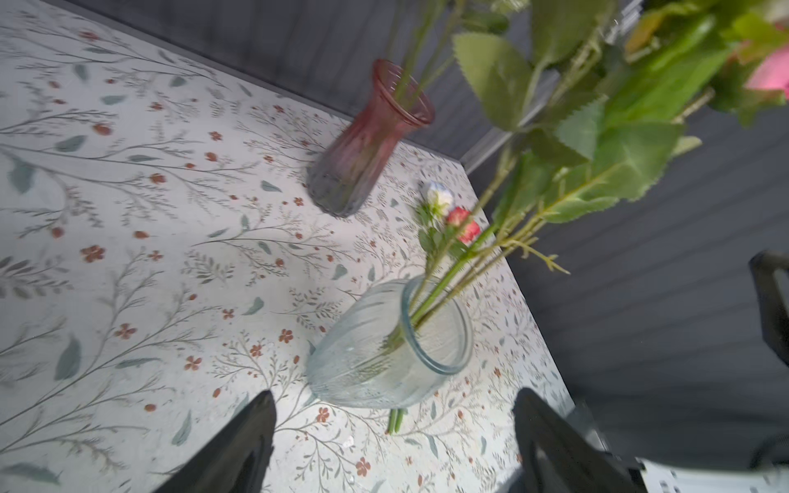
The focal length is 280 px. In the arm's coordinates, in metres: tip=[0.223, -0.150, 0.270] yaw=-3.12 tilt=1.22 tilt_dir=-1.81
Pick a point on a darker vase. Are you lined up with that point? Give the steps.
Darker vase: pixel (346, 171)
Spot straight below the gripper: (232, 456)
Gap right in the image ≈ 0.034 m
Gap up in the image ≈ 0.318 m
Image right, in the arm's axes = (cos(yaw), sin(yaw)) = (cos(-3.12), sin(-3.12)) = (-1.000, -0.022)
Image up, in the arm's axes = (-sin(yaw), cos(yaw)) = (0.022, -1.000)
Move = gap right · image right + gap up · image up = 0.034 · (-1.000, -0.022) + 0.318 · (0.022, -1.000) = (-0.027, -0.319) m
Target = tip + move = (0.223, -0.150) + (-0.027, -0.319) = (0.196, -0.469) m
Distance to move = √((-0.027)² + (-0.319)²) = 0.320 m
Lined up (within 0.02 m)? 0.320 ≥ 0.02, so no
